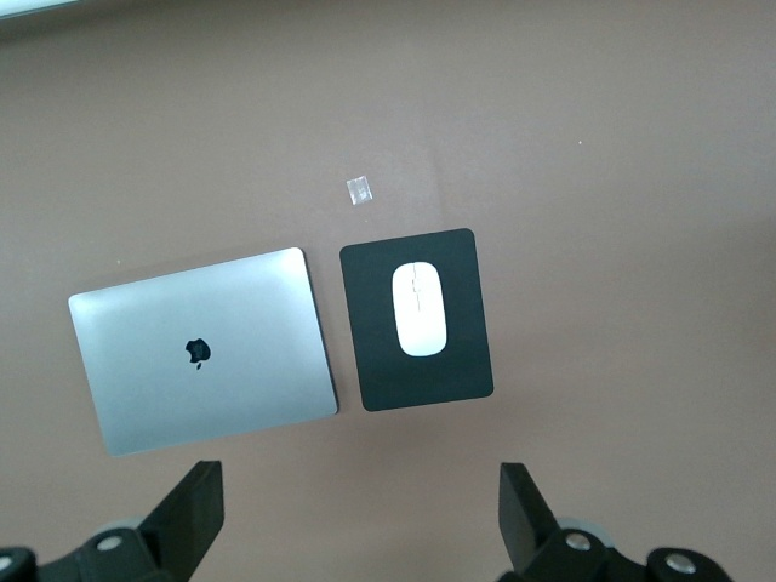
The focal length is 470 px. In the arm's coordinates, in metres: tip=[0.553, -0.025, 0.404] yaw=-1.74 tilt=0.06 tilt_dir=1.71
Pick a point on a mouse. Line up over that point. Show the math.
Mouse: pixel (418, 302)
Going straight down, the gripper lands at: (403, 311)
Offset right in the image: about 0.018 m
Offset up in the image: about 0.011 m
Image right, in the arm's axes = (cos(yaw), sin(yaw)) = (cos(-1.74), sin(-1.74)) = (-0.168, -0.986)
Image up, in the arm's axes = (-sin(yaw), cos(yaw)) = (0.986, -0.168)
Move = offset right * image right + offset up * image up = 0.018 * (-0.168, -0.986) + 0.011 * (0.986, -0.168) = (0.008, -0.020) m
Goal = tip + move = (0.553, -0.025) + (0.008, -0.020) = (0.561, -0.045) m
Distance to move = sqrt(0.008^2 + (-0.020)^2) = 0.022 m
Lined up before the move (within 0.02 m)? 0.022 >= 0.02, so no
